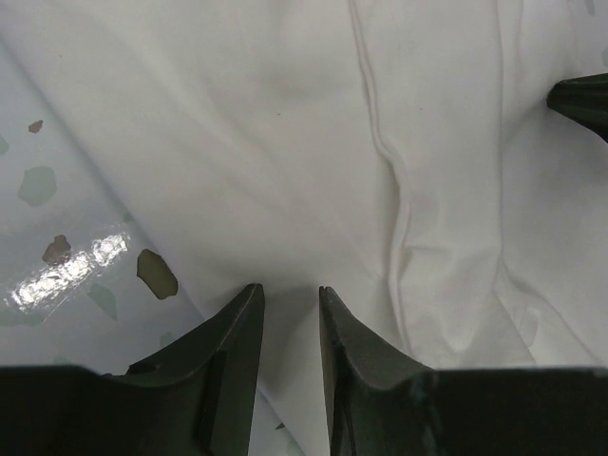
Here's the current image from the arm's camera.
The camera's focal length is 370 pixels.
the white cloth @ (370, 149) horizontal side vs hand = Right.
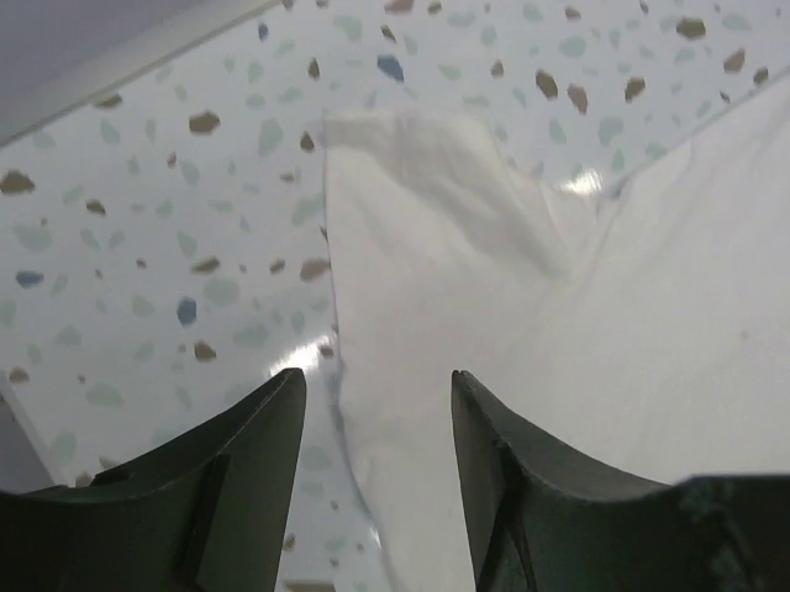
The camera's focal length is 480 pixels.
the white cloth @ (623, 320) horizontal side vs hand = Right.
